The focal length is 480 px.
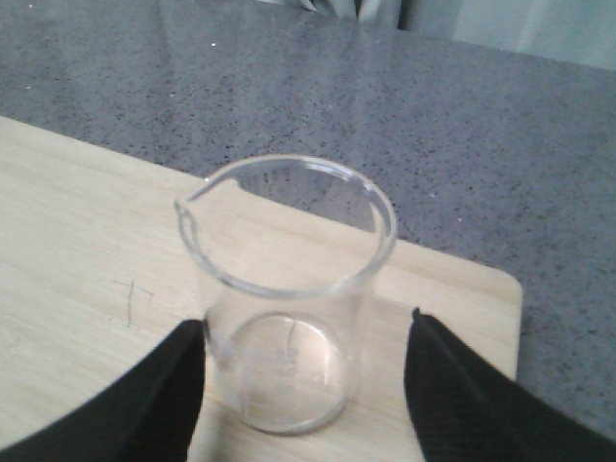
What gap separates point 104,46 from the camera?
1.246 ft

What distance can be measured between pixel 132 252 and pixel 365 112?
0.198 m

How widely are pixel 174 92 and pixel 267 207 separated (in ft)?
0.568

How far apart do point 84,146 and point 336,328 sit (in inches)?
6.31

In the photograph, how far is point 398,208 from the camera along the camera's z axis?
243mm

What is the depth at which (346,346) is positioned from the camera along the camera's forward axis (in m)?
0.153

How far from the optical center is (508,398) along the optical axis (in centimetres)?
7.8

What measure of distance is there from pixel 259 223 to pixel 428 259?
0.068 meters

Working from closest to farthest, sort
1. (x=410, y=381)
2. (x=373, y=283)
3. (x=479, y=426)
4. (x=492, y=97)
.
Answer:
(x=479, y=426) < (x=410, y=381) < (x=373, y=283) < (x=492, y=97)

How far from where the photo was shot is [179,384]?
0.300ft

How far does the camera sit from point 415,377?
0.366ft

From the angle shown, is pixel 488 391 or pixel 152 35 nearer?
pixel 488 391

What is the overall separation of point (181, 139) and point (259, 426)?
193 millimetres

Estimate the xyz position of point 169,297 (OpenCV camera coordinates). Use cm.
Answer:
(-4.8, 2.3, 16.5)

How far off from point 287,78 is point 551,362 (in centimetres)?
26.5

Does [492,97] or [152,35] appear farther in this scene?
[152,35]

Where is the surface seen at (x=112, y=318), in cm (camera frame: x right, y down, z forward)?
(-6.3, 2.8, 15.7)

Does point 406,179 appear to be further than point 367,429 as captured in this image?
Yes

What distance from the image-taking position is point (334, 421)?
0.440 ft

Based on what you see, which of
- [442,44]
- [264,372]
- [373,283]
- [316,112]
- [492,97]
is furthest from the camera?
[442,44]

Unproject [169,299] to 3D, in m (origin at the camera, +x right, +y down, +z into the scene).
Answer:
(-0.047, 0.023, 0.164)

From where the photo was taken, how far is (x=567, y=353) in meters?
0.180

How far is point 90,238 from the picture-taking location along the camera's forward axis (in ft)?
0.607
